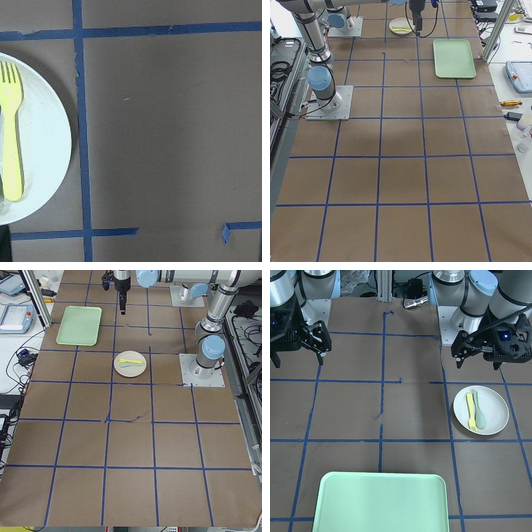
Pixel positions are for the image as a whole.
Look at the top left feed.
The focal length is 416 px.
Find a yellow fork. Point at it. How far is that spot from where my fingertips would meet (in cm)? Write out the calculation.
Where the fingertips would meet: pixel (134, 234), depth ≈ 15.9 cm
Yellow fork: pixel (11, 135), depth ≈ 45.9 cm
Forward = object depth - fingertip depth = 45.9 - 15.9 = 30.0 cm
Right of the fingertips ≈ -11.4 cm
Down from the fingertips ≈ -3.6 cm
Straight-line distance = sqrt(forward^2 + right^2 + down^2) = sqrt(30.0^2 + (-11.4)^2 + (-3.6)^2) = 32.3 cm
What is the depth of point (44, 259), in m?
0.513
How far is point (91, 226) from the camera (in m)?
0.503
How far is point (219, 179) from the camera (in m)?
0.491
